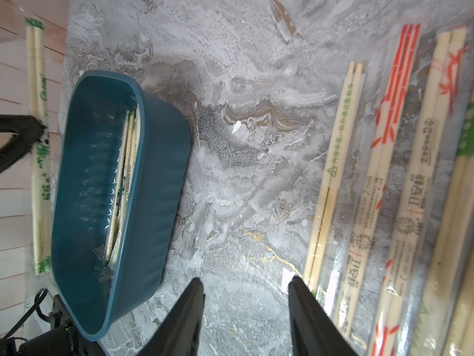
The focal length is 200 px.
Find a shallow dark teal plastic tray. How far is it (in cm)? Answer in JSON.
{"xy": [108, 93], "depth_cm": 23.9}
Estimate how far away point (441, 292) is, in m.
0.113
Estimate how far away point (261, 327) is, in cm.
17.3
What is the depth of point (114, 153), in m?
0.282
